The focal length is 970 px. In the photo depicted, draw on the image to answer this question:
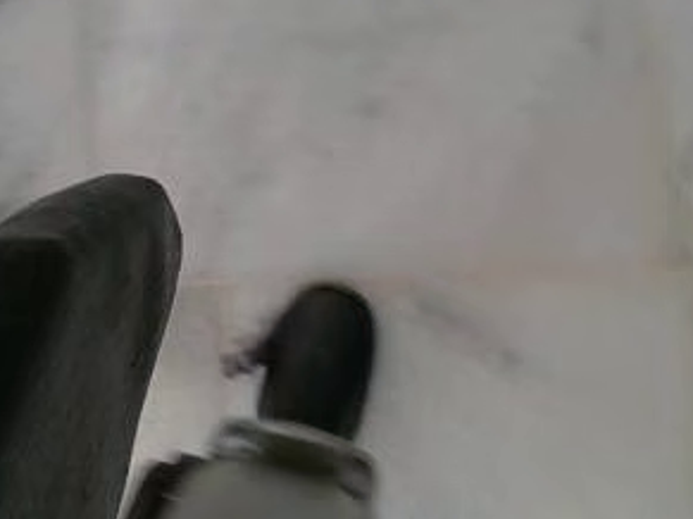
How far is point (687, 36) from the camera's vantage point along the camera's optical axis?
2.090 ft

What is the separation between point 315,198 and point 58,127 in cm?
18.3

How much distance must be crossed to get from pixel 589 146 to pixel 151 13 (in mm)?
309

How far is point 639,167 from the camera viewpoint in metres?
0.646

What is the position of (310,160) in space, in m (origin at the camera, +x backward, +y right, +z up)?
(-0.653, -0.025, 0.069)

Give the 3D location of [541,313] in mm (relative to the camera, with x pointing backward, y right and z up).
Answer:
(-659, 130, -34)

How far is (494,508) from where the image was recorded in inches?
26.71

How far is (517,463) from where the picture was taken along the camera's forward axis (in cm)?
67.3

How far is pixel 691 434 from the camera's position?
2.178 feet

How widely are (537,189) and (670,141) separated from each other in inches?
3.72

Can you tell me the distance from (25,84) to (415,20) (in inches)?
10.66

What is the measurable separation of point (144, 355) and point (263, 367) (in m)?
0.585

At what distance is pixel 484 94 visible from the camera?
0.643 meters

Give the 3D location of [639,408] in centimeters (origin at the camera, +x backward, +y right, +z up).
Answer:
(-66.4, 19.5, -9.7)

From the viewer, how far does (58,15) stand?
2.099 feet

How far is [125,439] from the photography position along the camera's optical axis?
0.091 m

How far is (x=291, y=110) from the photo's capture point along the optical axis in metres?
0.646
